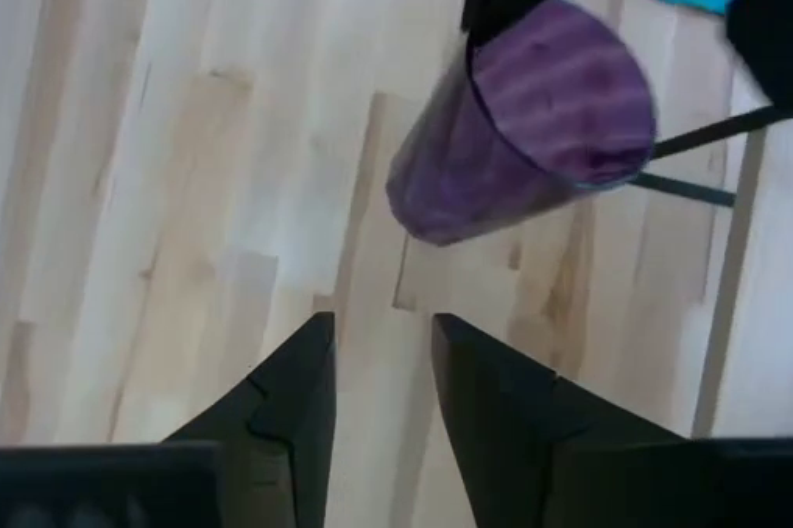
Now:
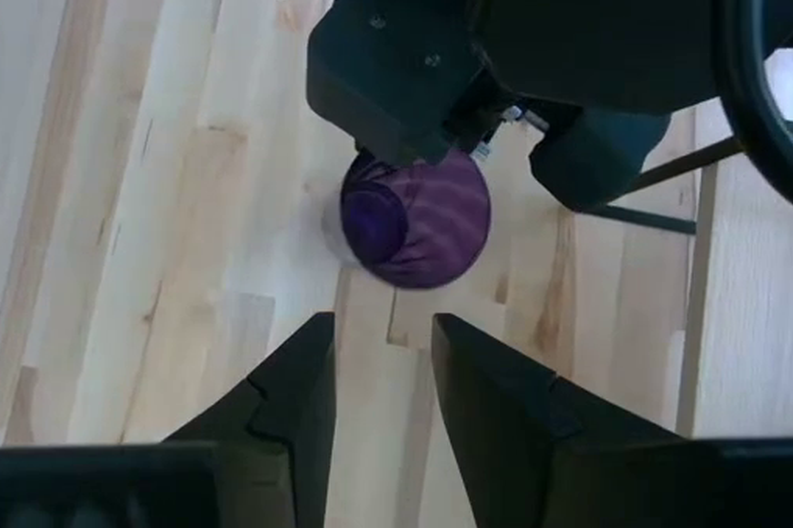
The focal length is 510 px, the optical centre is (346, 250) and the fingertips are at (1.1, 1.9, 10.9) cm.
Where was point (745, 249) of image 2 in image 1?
[787, 226]
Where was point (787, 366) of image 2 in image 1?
out of view
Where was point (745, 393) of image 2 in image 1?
[774, 382]
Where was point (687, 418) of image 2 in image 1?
[709, 407]
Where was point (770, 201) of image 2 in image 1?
out of view
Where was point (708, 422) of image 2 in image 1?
[731, 411]
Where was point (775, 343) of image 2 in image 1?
out of view
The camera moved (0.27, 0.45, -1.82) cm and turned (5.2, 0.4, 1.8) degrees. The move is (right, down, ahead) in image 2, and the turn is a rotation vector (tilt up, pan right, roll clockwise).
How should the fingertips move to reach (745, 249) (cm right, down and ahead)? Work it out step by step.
In image 1: (787, 226)
Lens distortion: small
Without the rotation = (787, 226) rotated by (-5.2, -0.4, -1.8) degrees = (780, 259)
Shift in x = 780 - 745 = 35 px
Pixels from centre = 780 - 346 = 434 px
Depth = (focal length * move right - pixels from centre * move ahead) / shift = (510 * 0.27 - 434 * (-1.82)) / 35 = (137.7 - (-789.88)) / 35 = 927.58 / 35 = 26.5 cm
Right of the camera: about 21.1 cm
Down from the camera: about 0.0 cm
From the fingertips = (right, down, depth) - fingertips = (21.1, 0.0, 26.5) - (1.1, 1.9, 10.9) = (20.0, -1.9, 15.6) cm
Between the fingers? no
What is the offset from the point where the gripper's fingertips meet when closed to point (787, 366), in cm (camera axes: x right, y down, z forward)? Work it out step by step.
In image 1: out of view, so can't triangulate
Estimated depth: about 24.8 cm
Right of the camera: about 21.8 cm
Down from the camera: about 5.8 cm
From the fingertips = (right, down, depth) - fingertips = (21.8, 5.8, 24.8) - (1.1, 1.9, 10.9) = (20.7, 3.9, 13.9) cm
Between the fingers? no
